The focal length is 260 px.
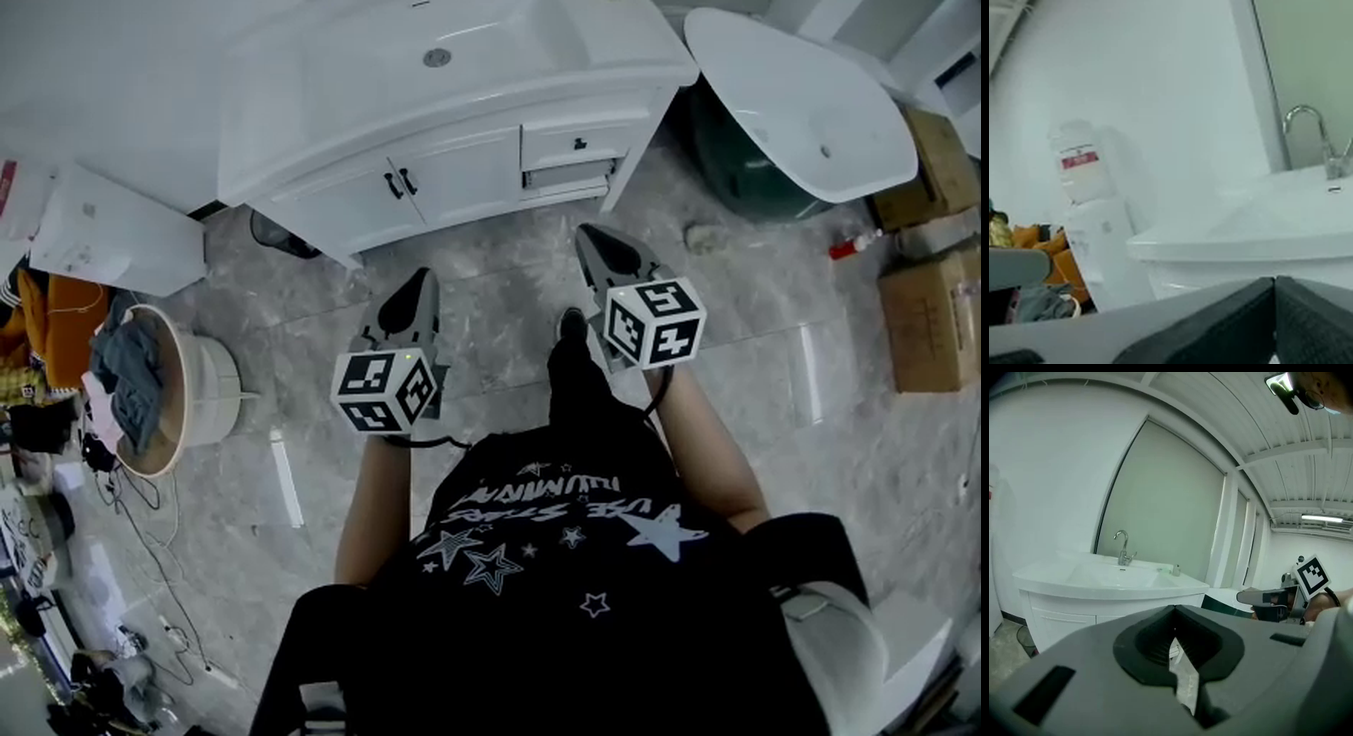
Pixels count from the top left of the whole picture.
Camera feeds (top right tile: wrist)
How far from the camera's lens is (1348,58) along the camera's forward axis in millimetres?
776

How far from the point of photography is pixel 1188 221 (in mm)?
871

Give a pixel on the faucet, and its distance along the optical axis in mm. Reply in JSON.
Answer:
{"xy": [1334, 166], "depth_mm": 735}

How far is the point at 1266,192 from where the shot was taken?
0.92m

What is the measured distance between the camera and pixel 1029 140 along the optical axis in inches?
109.82

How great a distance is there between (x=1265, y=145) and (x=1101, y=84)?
3.769ft

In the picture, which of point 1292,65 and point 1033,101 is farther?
point 1033,101

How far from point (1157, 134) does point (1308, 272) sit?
1.08 meters

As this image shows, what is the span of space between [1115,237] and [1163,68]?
1.00 meters

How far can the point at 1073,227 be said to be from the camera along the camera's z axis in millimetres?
1651

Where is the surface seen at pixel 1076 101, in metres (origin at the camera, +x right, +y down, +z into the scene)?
(-0.689, -0.545, 1.911)

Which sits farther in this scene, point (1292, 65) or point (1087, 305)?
point (1087, 305)

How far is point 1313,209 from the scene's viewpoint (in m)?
0.75

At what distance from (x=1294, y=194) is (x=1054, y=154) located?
54.49 inches

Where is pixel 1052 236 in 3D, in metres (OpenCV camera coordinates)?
(-1.194, 0.537, 2.757)

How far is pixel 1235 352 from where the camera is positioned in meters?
0.08

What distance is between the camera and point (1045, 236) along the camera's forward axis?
2944 mm

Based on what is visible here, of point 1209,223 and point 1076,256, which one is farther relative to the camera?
point 1076,256
